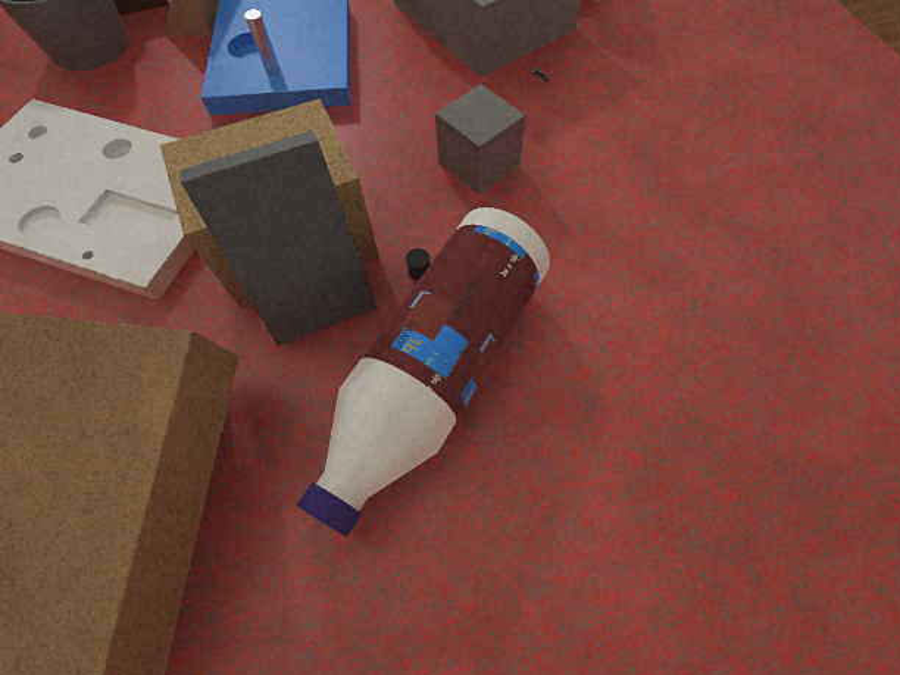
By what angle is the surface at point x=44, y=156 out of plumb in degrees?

90

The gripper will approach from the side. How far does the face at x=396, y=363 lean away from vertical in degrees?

83

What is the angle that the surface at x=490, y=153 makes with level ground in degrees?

90

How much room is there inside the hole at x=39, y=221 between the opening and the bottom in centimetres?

0.4

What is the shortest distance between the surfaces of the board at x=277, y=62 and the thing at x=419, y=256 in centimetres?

17.6

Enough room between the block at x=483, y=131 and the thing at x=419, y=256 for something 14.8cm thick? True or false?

false

